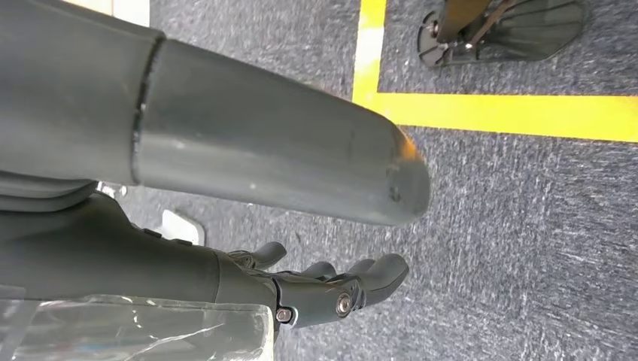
What's the depth to the spot at column 543, row 297, in inches?
Answer: Approximately 20.1 in.
the spot at column 478, row 201 vs the spot at column 305, row 40, which is further away
Answer: The spot at column 305, row 40, by depth.
Which of the spot at column 411, row 331 and the spot at column 578, row 329 is at the front, depth-wise?
Answer: That's the spot at column 578, row 329.
What's the range from the camera to the spot at column 499, row 255, in inches?
Answer: Somewhere near 21.5 in.
Is the spot at column 457, row 68 at less than 49 in from the camera? True or false?
Answer: true
